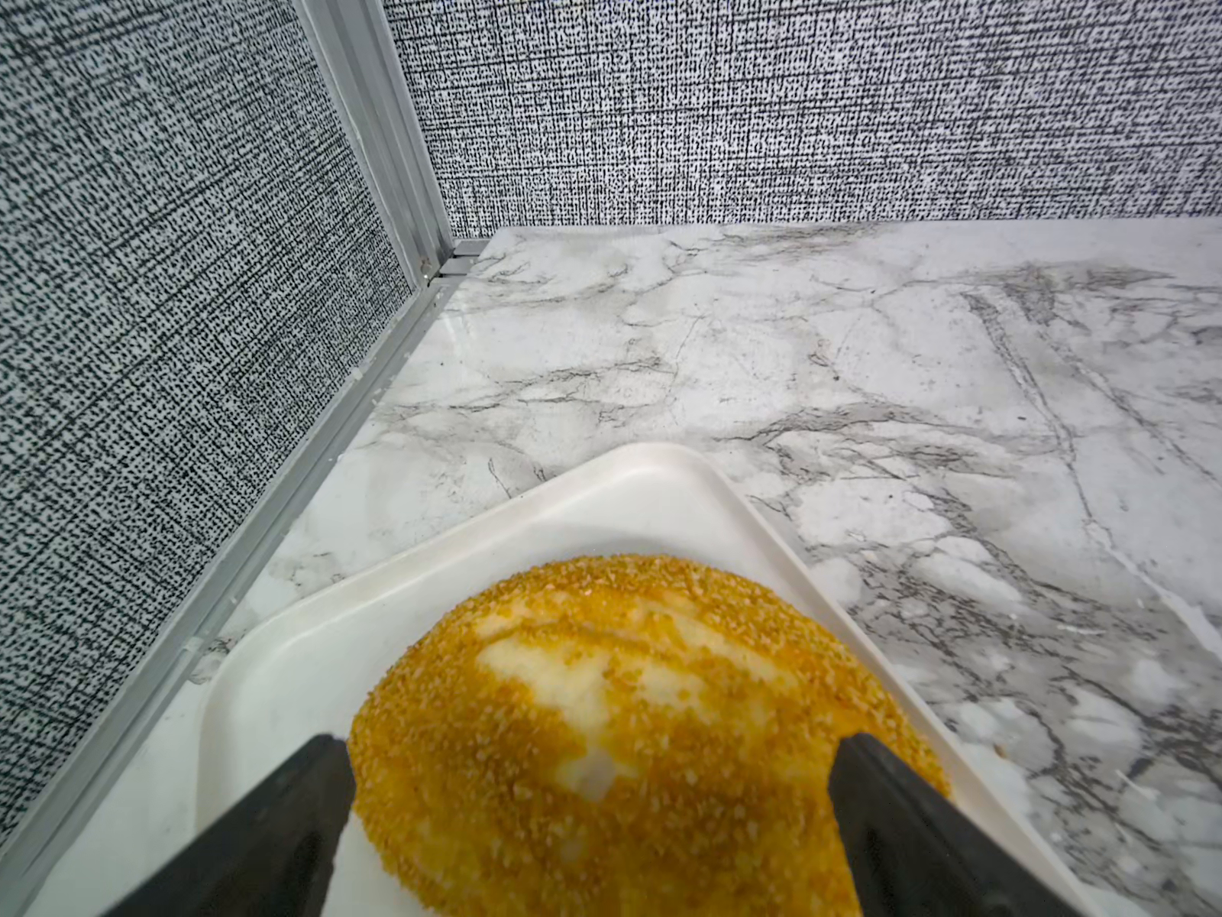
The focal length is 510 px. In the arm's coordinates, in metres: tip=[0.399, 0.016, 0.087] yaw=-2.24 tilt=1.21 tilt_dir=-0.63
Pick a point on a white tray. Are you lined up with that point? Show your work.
White tray: pixel (648, 501)
Going straight down, the gripper lands at: (596, 797)
Error right in the picture ≈ 0.022 m
Error up in the picture ≈ 0.116 m
Picture right, in the arm's axes = (cos(yaw), sin(yaw)) = (cos(-2.24), sin(-2.24)) = (-0.620, -0.784)
Picture up, in the arm's axes = (-sin(yaw), cos(yaw)) = (0.784, -0.620)
Move = error right * picture right + error up * picture up = 0.022 * (-0.620, -0.784) + 0.116 * (0.784, -0.620) = (0.077, -0.089) m
Target = tip + move = (0.399, 0.016) + (0.077, -0.089) = (0.476, -0.073) m
Distance to move = sqrt(0.077^2 + (-0.089)^2) = 0.118 m
Lined up (within 0.02 m)? 0.118 >= 0.02, so no
